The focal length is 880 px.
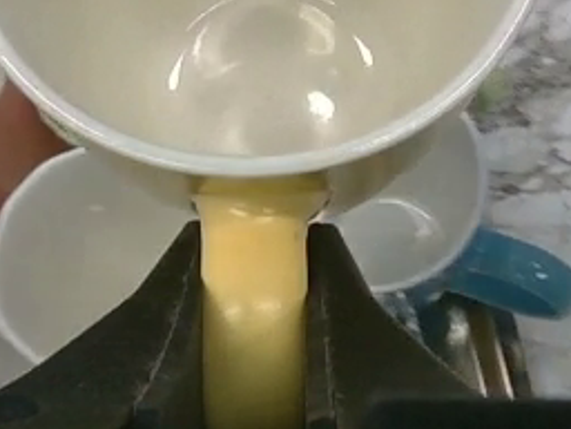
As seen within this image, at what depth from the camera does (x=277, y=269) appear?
114 millimetres

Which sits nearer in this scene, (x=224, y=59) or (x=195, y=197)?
(x=195, y=197)

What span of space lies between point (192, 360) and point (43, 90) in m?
0.038

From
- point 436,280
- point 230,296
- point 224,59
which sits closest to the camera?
point 230,296

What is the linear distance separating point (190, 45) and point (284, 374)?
8.3cm

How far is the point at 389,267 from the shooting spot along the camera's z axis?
0.303 meters

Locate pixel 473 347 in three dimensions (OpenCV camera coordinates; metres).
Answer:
(0.080, 0.056, 0.375)

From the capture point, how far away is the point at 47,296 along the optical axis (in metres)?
0.314

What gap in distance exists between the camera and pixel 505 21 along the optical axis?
108mm

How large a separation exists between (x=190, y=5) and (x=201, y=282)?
0.241 ft

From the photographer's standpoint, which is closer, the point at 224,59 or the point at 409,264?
the point at 224,59

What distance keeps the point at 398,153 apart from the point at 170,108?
7.0cm

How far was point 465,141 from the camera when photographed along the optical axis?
301 millimetres

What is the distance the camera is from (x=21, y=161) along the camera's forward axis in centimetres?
37.4

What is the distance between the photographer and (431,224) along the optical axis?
0.308 meters

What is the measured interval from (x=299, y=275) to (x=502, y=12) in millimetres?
43

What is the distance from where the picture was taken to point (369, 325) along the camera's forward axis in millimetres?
98

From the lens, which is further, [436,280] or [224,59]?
[436,280]

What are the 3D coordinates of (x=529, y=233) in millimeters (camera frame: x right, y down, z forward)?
(108, 8, 387)

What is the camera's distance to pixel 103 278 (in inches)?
12.94

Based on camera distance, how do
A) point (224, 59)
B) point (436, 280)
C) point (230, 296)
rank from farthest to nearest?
1. point (436, 280)
2. point (224, 59)
3. point (230, 296)

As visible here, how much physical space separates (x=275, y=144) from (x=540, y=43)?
0.282 m

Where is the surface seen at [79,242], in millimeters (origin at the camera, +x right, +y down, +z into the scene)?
(-76, 10, 326)
